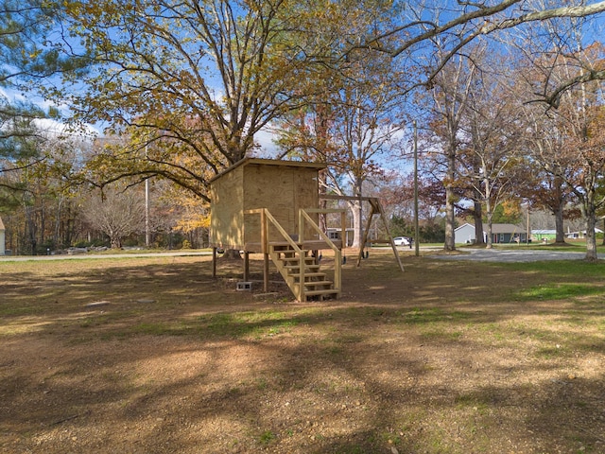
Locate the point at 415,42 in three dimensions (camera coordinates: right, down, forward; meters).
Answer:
(1.97, -3.23, 7.15)

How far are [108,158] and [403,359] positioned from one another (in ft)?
38.6

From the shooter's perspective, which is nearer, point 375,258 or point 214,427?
point 214,427

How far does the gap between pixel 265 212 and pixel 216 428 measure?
6.10 metres

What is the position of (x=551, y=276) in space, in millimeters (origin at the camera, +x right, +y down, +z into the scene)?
(6706, 1336, 11023)

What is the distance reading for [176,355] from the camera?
15.1 ft

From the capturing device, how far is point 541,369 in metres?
4.01

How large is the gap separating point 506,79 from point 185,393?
53.4 ft

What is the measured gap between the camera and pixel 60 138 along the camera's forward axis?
39.4 feet

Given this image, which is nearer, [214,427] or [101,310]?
[214,427]

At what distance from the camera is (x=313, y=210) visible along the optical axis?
346 inches

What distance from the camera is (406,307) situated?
7.14 meters

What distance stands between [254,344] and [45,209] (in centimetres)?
4268

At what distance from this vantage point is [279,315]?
21.8 ft

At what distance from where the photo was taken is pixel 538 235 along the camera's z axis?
78.6 metres

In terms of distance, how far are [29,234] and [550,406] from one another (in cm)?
4752

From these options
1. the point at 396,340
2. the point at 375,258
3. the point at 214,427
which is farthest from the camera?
the point at 375,258

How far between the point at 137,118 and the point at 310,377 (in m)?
11.9

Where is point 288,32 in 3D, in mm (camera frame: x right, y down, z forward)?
(-476, -6746, 14219)

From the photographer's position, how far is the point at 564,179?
14.5 m

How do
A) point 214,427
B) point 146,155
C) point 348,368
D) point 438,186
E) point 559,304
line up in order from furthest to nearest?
point 438,186 > point 146,155 > point 559,304 > point 348,368 > point 214,427

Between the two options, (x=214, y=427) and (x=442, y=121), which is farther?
(x=442, y=121)

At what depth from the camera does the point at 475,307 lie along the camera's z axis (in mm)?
6992
